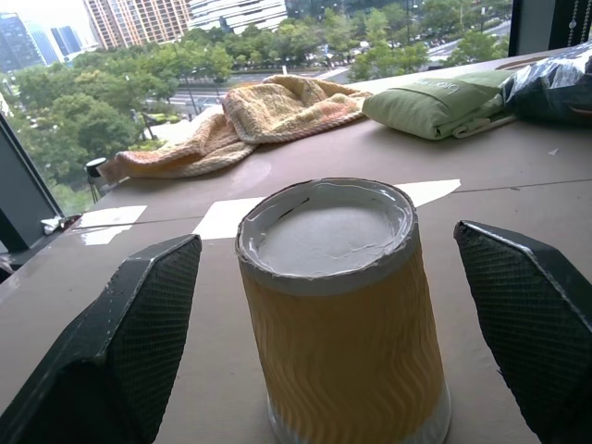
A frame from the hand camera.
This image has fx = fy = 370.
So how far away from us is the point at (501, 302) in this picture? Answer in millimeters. 78 millimeters
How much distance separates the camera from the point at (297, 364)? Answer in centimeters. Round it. 9 centimeters
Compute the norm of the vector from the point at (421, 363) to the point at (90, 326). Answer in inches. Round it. 3 inches
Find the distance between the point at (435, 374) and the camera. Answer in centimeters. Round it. 11 centimeters
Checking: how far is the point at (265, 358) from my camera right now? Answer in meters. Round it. 0.10 meters
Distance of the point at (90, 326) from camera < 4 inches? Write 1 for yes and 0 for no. 1
